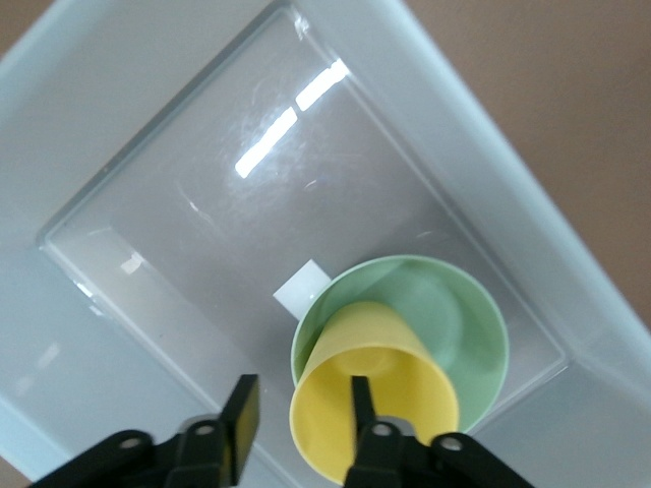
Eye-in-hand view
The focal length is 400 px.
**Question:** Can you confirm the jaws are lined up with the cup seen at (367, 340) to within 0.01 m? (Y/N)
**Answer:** N.

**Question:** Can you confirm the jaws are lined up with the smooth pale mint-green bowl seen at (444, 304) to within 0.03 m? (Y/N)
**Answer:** N.

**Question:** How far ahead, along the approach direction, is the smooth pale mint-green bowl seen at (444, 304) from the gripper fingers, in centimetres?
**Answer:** 8.9

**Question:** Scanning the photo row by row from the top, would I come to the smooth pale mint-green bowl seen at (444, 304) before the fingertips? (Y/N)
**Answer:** Y.

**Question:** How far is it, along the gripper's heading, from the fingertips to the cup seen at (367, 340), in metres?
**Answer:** 0.018

